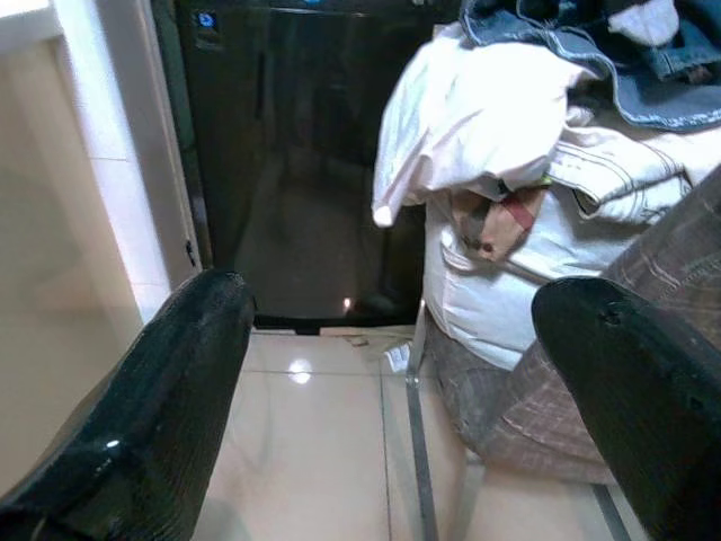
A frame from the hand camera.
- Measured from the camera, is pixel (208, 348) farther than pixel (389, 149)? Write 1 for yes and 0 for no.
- 0
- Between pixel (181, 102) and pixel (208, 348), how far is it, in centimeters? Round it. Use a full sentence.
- Measured in 3D, the distance from pixel (208, 348) to pixel (181, 102) is 87 cm.
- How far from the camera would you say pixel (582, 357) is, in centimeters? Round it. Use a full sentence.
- From the viewpoint of this photo, pixel (582, 357) is 9 cm away.
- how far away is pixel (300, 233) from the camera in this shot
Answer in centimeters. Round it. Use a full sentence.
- In camera coordinates, pixel (300, 233) has a depth of 99 cm.
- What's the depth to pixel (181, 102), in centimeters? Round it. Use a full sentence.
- Pixel (181, 102) is at a depth of 83 cm.
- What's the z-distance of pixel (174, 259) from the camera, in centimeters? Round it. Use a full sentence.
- The scene depth at pixel (174, 259) is 90 cm.
